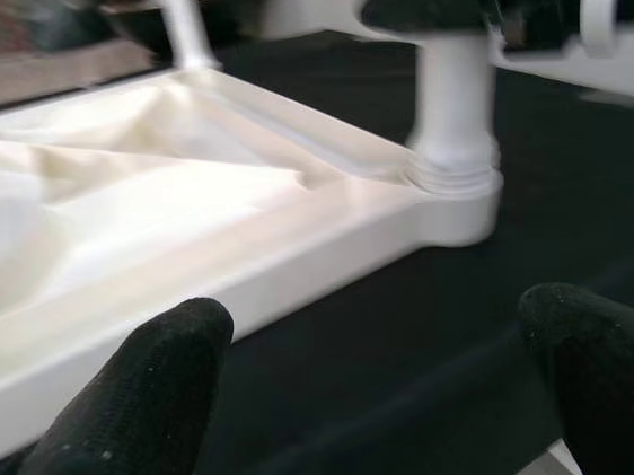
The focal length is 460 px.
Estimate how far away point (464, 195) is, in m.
0.26
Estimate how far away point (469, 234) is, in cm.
26.5
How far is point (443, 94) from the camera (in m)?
0.24
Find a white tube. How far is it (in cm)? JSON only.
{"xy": [454, 144], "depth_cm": 25.6}
